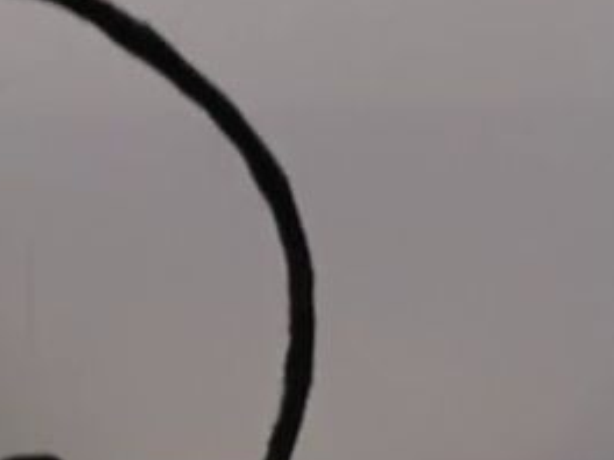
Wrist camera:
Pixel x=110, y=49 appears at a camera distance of 68.3 cm.
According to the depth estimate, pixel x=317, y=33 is 73.1 cm from the camera.
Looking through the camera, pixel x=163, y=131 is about 70.8 cm away.
